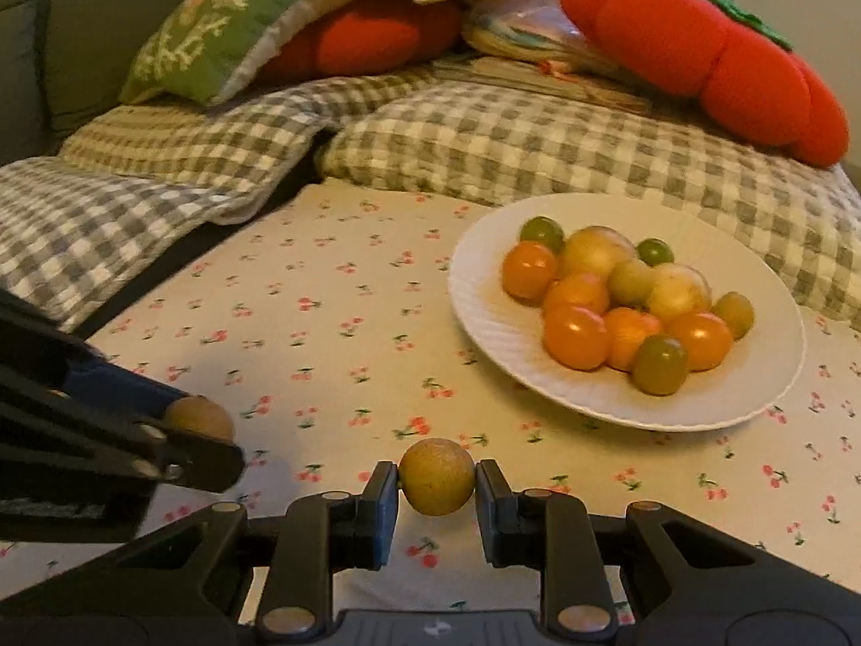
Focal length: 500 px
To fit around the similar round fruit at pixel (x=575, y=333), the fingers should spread 33 mm.
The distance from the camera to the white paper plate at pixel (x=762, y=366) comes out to 226 mm.
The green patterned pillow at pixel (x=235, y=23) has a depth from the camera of 422 mm.
